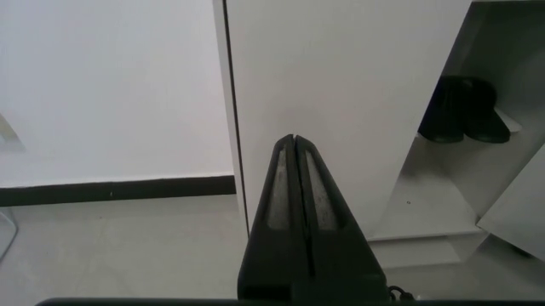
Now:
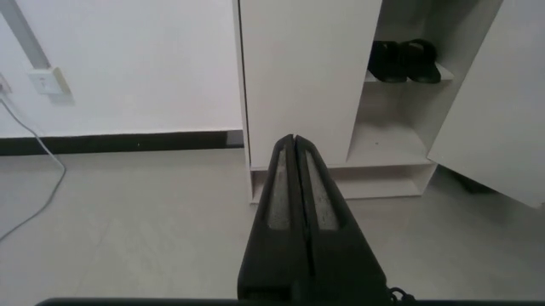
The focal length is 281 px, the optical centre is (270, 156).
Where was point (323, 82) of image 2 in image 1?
[352, 153]
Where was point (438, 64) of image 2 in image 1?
[498, 110]
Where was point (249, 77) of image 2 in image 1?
[246, 151]
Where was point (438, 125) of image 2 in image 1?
[496, 187]
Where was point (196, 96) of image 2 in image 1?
[179, 139]
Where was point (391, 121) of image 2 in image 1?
[423, 168]
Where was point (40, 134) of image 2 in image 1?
out of view
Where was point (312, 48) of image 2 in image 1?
[341, 110]
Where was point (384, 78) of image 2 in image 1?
[432, 137]
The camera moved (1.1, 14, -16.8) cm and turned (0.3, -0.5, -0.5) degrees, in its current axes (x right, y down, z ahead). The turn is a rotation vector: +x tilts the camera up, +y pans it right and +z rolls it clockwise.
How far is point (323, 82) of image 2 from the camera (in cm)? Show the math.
Same point in image 1: (352, 153)
Lens distortion: small
Corrected for the turn = (352, 153) rotated by (-0.3, 0.5, 0.5) degrees = (355, 155)
Shift in y = 155 − 82 = 73 px
Pixels from centre = 155 − 156 = -1 px
Depth = (focal length × move down − pixels from centre × move ahead) ÷ shift = (281 × 14 − (-1) × (-16.8)) ÷ 73 = (3934 − 16.8) ÷ 73 = 3917.2 ÷ 73 = 53.7 cm
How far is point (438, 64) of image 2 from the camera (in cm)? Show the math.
Same point in image 1: (498, 110)
Lens distortion: small
Corrected for the turn = (498, 110) rotated by (-0.3, 0.5, 0.5) degrees = (502, 113)
Shift in x = 502 − 438 = 64 px
Pixels from centre = 502 − 270 = 232 px
Depth = (focal length × move right − pixels from centre × move ahead) ÷ shift = (281 × 1.1 − 232 × (-16.8)) ÷ 64 = (309.1 − (-3897.6)) ÷ 64 = 4206.7 ÷ 64 = 65.7 cm
